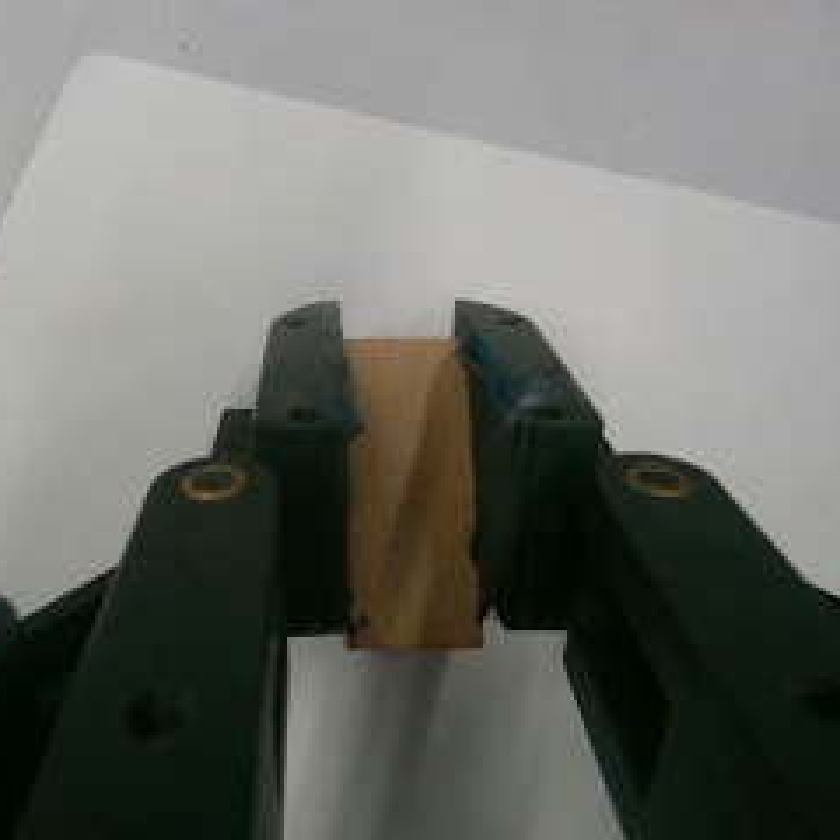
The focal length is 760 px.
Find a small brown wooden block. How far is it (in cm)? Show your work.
Pixel: (411, 516)
Edge pixels: (412, 340), (416, 644)
Apparent span = sqrt((416 - 412)^2 + (644 - 340)^2) = 304 px
Physical span: about 3.8 cm
Distance from the camera = focal length * physical span / apparent span = 760 * 3.8 / 304 = 9.5 cm
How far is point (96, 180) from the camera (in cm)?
12.0
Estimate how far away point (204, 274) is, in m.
0.116
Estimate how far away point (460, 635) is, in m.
0.091
